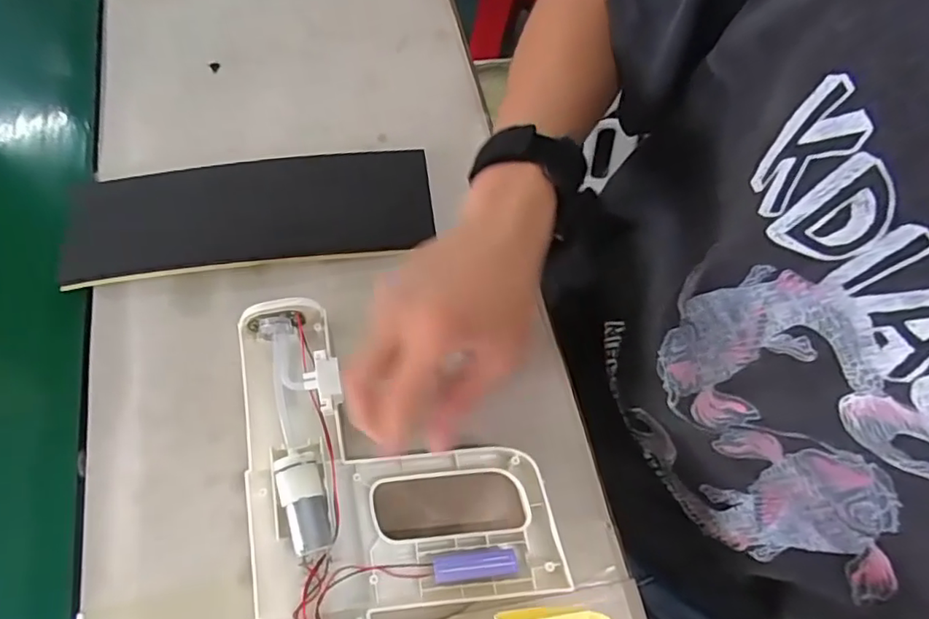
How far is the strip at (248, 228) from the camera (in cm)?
46.4
